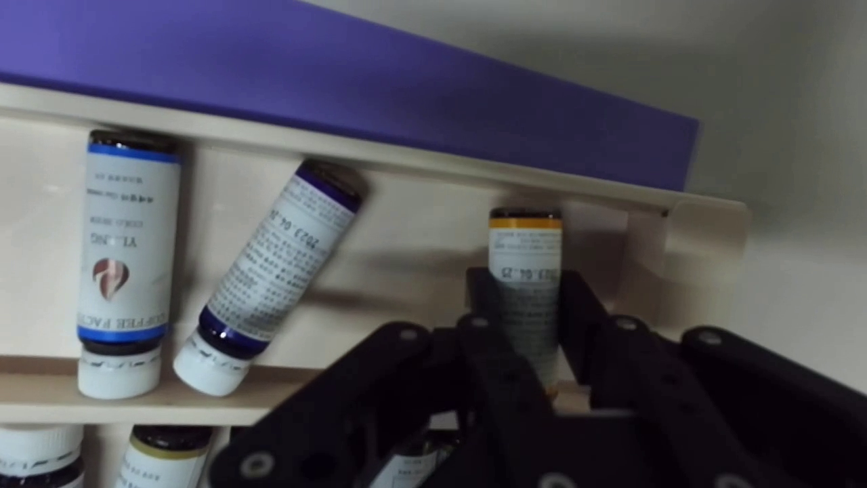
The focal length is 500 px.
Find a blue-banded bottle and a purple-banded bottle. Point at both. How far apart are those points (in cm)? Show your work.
Blue-banded bottle: pixel (129, 237), depth ≈ 14.2 cm
Purple-banded bottle: pixel (280, 254), depth ≈ 15.3 cm
Gap in the image plane ≈ 4.0 cm
Depth gap = 15.3 − 14.2 = 1.1 cm
Straight-line distance = √(gap in the image plane² + depth gap²) = √(4.0² + 1.1²) = 4.1 cm
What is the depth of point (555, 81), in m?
0.197
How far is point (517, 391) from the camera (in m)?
0.093
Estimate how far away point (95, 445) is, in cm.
16.2
